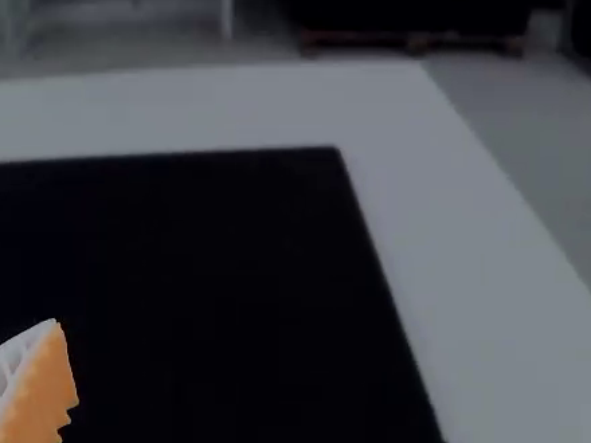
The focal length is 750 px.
In the real scene, the spot at [215, 44] and the spot at [531, 61] are separated by 4.5 ft, point to point.
In the real scene, the spot at [541, 42] and the spot at [574, 98] are separated by 2.3 ft, point to point.
In the real scene, the spot at [447, 344] and the spot at [524, 44] are separated by 9.3 ft, point to point.
Depth-wise, of the spot at [516, 176] and the spot at [524, 44], the nearer is the spot at [516, 176].
Depth comparison of the spot at [574, 98] and the spot at [541, 42]: the farther is the spot at [541, 42].
The depth at the spot at [215, 44] is 10.0 ft.
